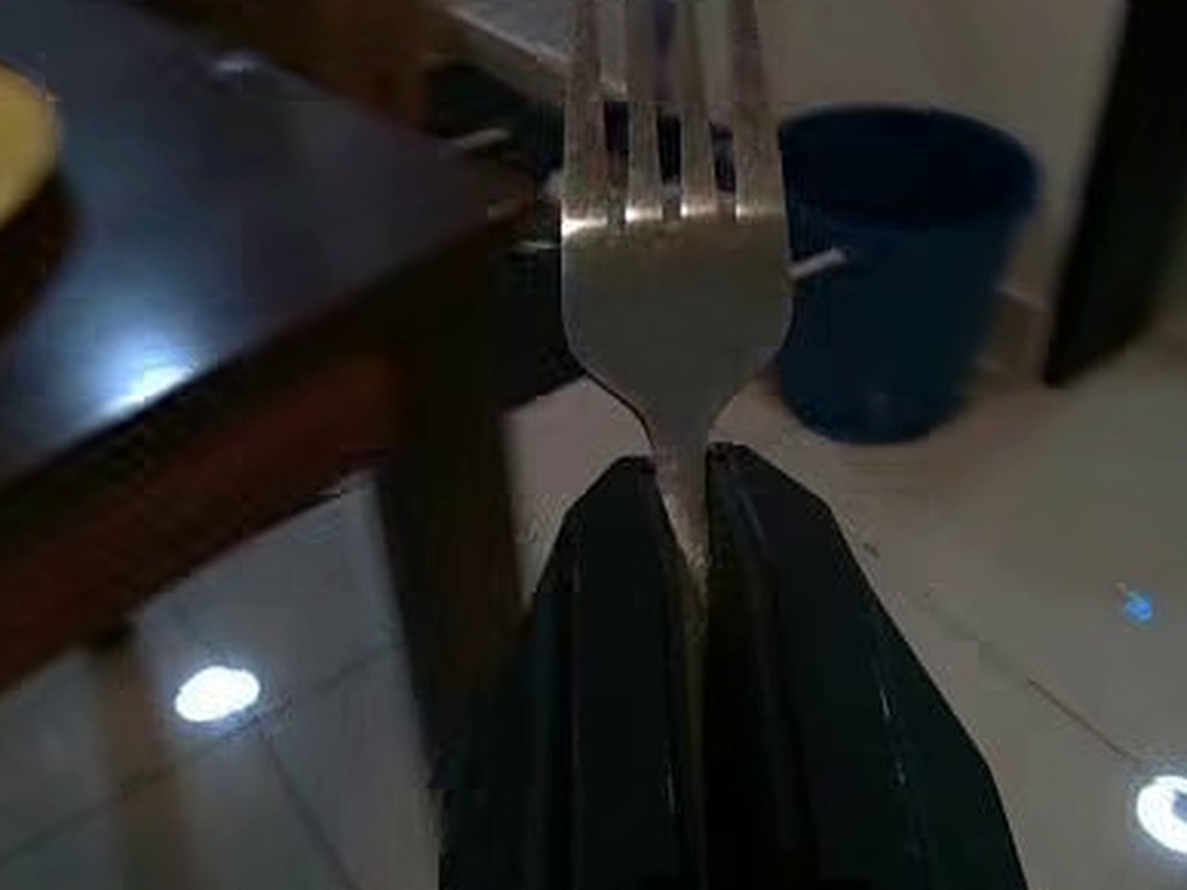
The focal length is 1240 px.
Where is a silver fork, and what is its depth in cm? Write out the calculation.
Location: (676, 293)
Edges: (562, 293), (789, 293)
Apparent span = 789 - 562 = 227 px
Real span ≈ 2.2 cm
Distance = focal length × real span / apparent span = 1240 × 2.2 / 227 = 12.0 cm
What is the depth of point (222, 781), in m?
0.991
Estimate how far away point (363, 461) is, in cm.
39.0
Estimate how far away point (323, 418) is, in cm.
37.0
